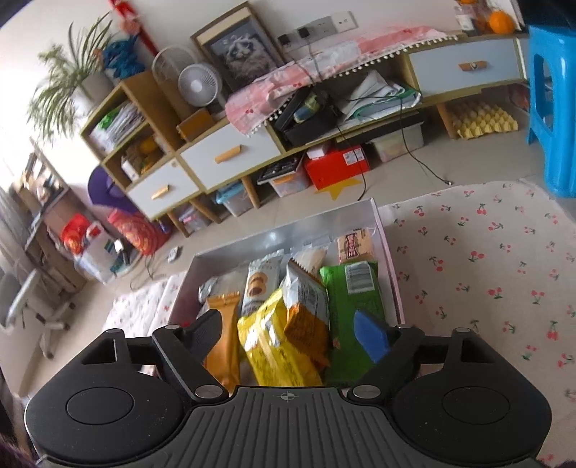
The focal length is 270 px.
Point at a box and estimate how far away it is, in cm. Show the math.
Pixel: (337, 166)
Edge pixels: (308, 175), (365, 155)
Size in the image = √((365 - 308)² + (175 - 155)²) = 60 px
True size ≈ 22.5 cm
Depth = focal length · true size / size in the image = 270 · 22.5 / 60 = 101.2 cm
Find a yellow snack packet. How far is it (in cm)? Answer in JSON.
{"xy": [279, 364], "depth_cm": 18.9}
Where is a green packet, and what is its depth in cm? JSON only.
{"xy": [352, 286], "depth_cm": 20.9}
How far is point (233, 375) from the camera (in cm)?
21.7
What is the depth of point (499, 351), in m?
0.15
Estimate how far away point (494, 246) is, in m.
0.21
